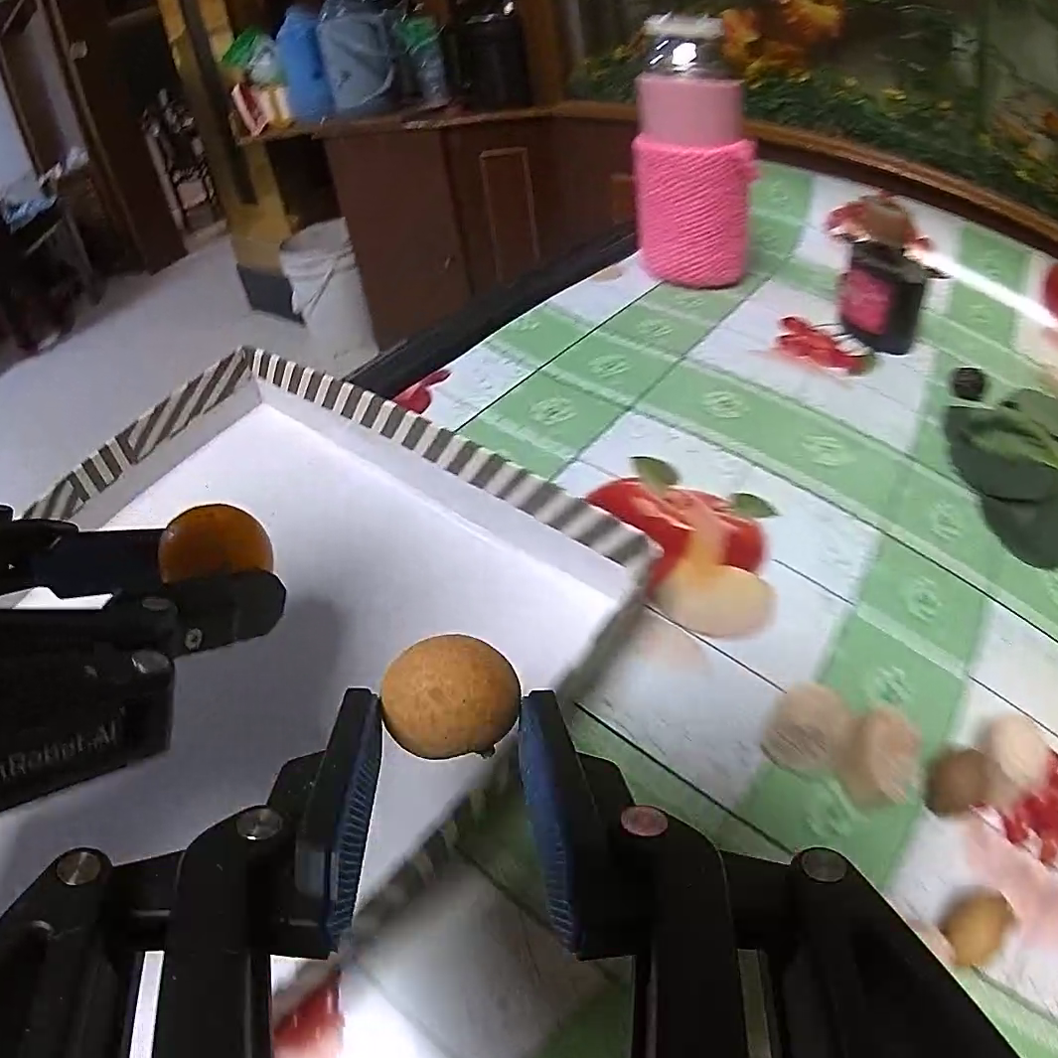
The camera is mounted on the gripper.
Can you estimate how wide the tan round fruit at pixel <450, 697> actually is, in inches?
1.1 in.
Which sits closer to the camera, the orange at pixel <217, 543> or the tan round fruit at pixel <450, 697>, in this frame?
The tan round fruit.
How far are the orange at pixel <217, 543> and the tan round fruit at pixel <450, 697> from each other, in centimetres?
8.7 cm.
